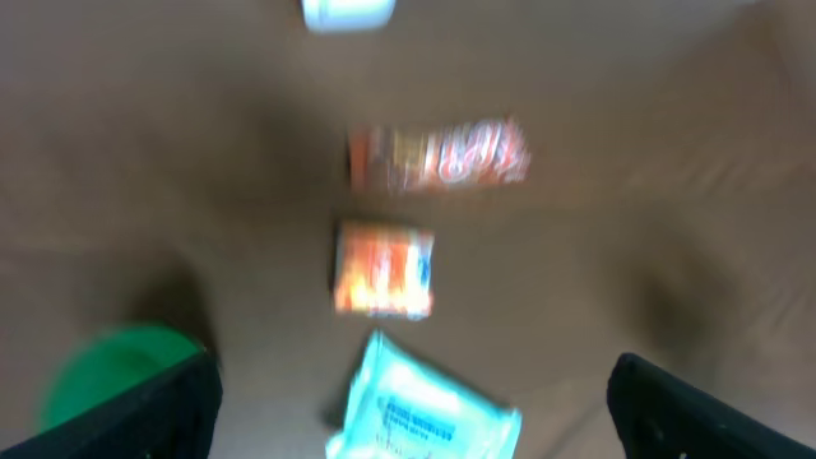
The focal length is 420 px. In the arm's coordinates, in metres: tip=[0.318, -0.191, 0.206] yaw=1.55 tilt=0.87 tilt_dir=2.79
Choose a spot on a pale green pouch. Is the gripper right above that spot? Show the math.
Pale green pouch: pixel (417, 418)
Going straight down, the gripper lands at: (296, 377)
Gap right in the image ≈ 0.078 m
Gap up in the image ≈ -0.024 m
Image right, in the arm's axes = (cos(yaw), sin(yaw)) = (cos(1.55), sin(1.55)) = (0.021, 1.000)
Image up, in the arm's axes = (-sin(yaw), cos(yaw)) = (-1.000, 0.021)
Move = gap right * image right + gap up * image up = 0.078 * (0.021, 1.000) + (-0.024) * (-1.000, 0.021) = (0.026, 0.077) m
Goal = tip + move = (0.318, -0.191) + (0.026, 0.077) = (0.344, -0.114) m
Distance to move = sqrt(0.026^2 + 0.077^2) = 0.081 m
Lined up (within 0.02 m)? 0.081 >= 0.02, so no
